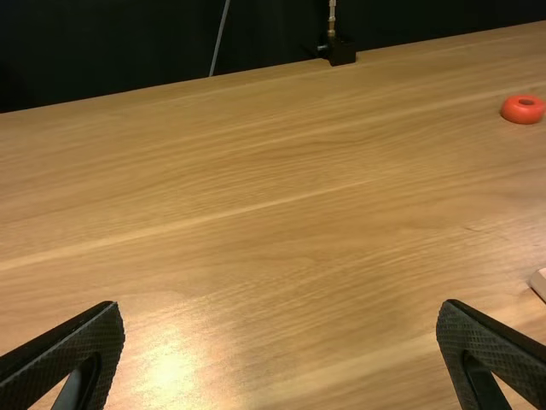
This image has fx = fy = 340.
Give me the depth of the spot at pixel column 136, row 94.
[A] 100.5 cm
[B] 54.4 cm
B
Find the depth of the spot at pixel column 209, row 345.
[A] 46.0 cm
[B] 10.6 cm
[C] 5.1 cm
[D] 22.1 cm
D
Need depth of the spot at pixel column 402, row 130 from the camera.
[A] 8.0 cm
[B] 39.9 cm
[C] 13.7 cm
[D] 23.4 cm
B
For this image, determine the depth of the spot at pixel column 128, row 277.
[A] 26.8 cm
[B] 13.0 cm
[C] 55.2 cm
A
Would you say the spot at pixel column 119, row 149 is behind the spot at pixel column 59, row 260, depth-wise, from the camera's view?
[A] Yes
[B] No
A
For this image, determine the depth of the spot at pixel column 334, row 140.
[A] 22.2 cm
[B] 39.5 cm
[C] 12.4 cm
B
The spot at pixel column 136, row 94 is how far from the spot at pixel column 128, row 277?
[A] 66.1 cm
[B] 38.1 cm
B
